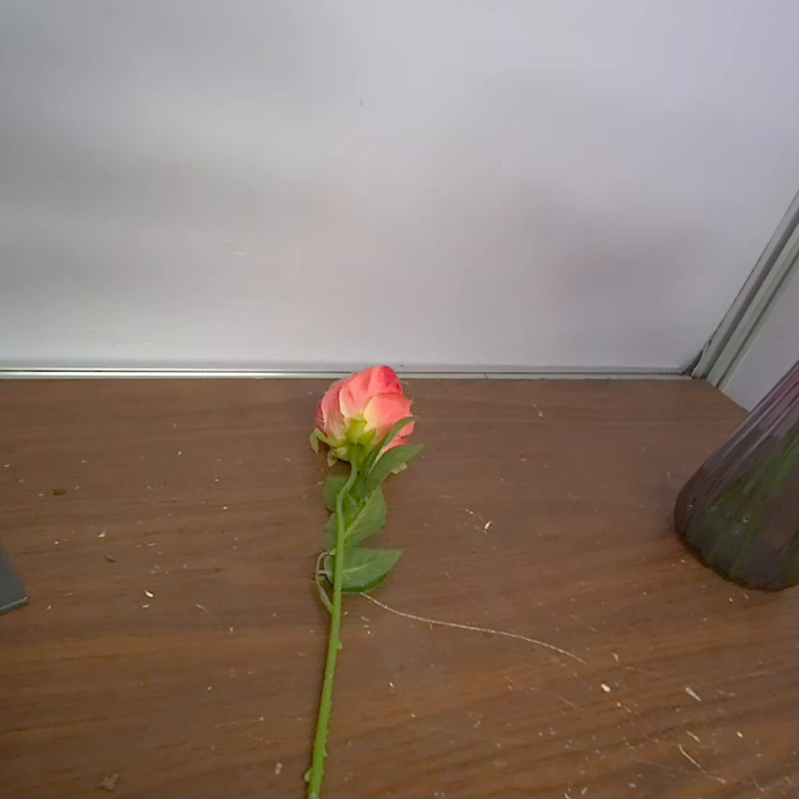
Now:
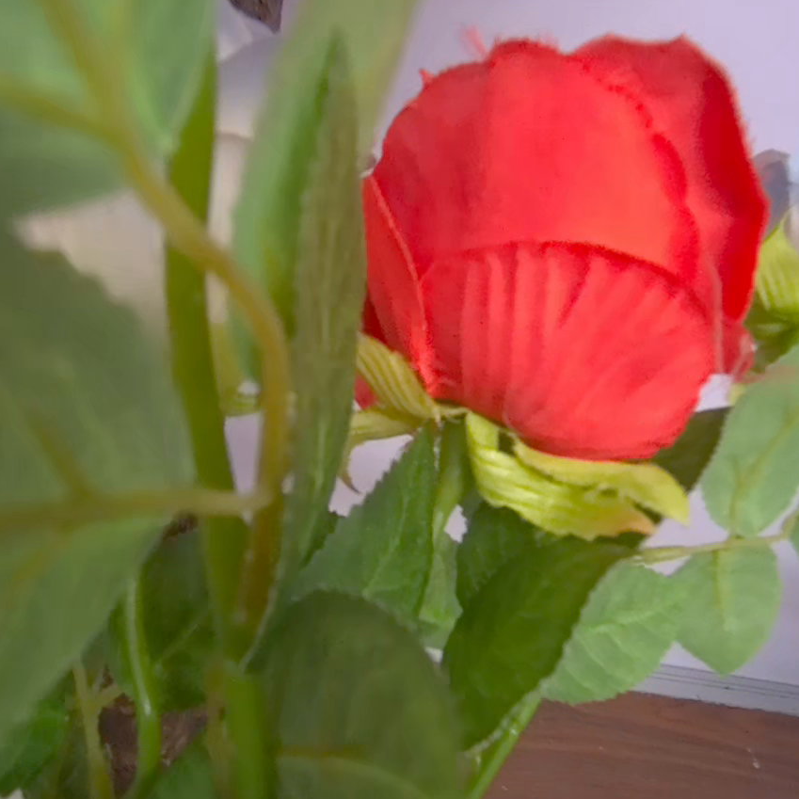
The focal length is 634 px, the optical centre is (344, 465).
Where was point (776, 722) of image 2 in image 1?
[558, 385]
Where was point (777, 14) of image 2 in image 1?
out of view
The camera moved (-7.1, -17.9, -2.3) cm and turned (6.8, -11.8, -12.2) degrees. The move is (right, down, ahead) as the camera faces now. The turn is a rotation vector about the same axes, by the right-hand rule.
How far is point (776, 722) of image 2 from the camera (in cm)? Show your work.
Same point in image 1: (558, 385)
Lens distortion: small, but non-square pixels can throw off triangulation
Depth by eye ≈ 63.8 cm
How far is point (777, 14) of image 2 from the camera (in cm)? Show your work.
Same point in image 1: out of view, so can't triangulate
Depth by eye ≈ 35.3 cm
